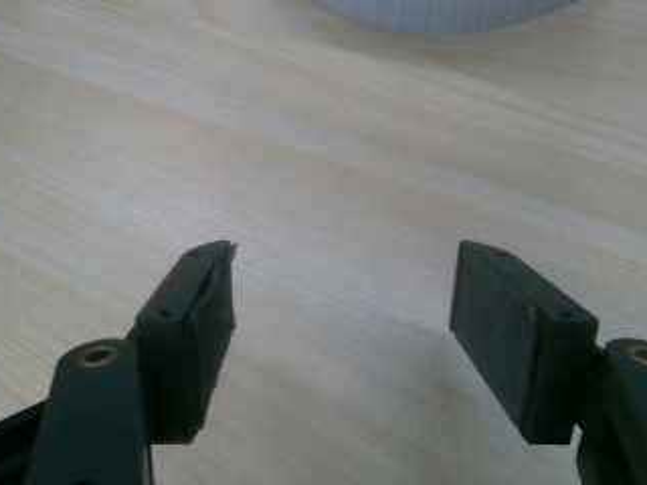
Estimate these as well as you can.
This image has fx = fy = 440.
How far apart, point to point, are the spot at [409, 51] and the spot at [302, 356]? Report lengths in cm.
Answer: 12.7 centimetres.
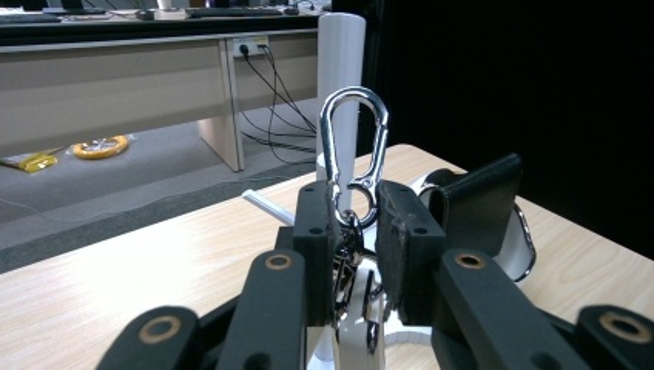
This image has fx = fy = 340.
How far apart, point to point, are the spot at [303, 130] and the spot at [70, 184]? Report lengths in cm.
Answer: 136.4 centimetres.
